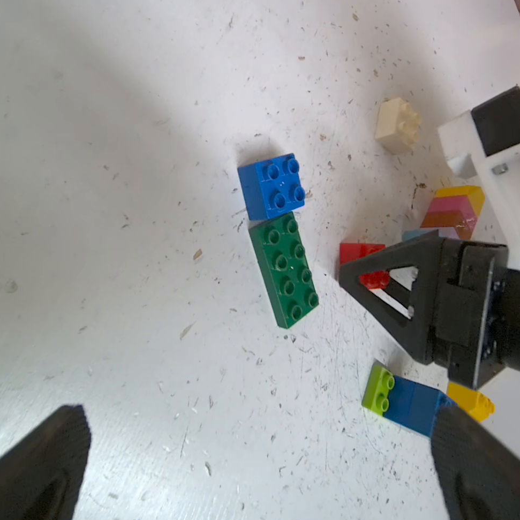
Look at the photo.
Prompt: What's the camera depth reading for the cream brick?
Response: 0.292 meters

Prompt: Need the vertical delta between the gripper's pointing axis and the cream brick in end-effector coordinates.
Response: Up 0.022 meters

Prompt: gripper has to go left to reach the cream brick?
Response: Nope

